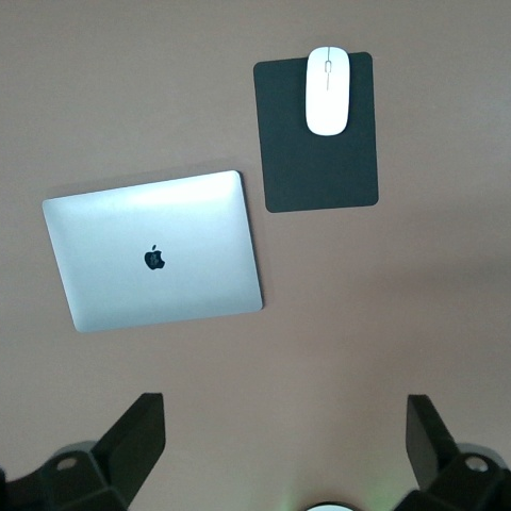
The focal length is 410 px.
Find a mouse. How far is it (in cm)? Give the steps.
Location: (327, 77)
Edges: (327, 47), (327, 135)
Size in the image = 135 - 47 = 88 px
Physical size: about 11.2 cm
Depth = focal length * physical size / size in the image = 410 * 11.2 / 88 = 52.2 cm
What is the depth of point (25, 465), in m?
0.711
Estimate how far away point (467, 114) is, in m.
0.572
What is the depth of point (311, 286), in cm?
63.0
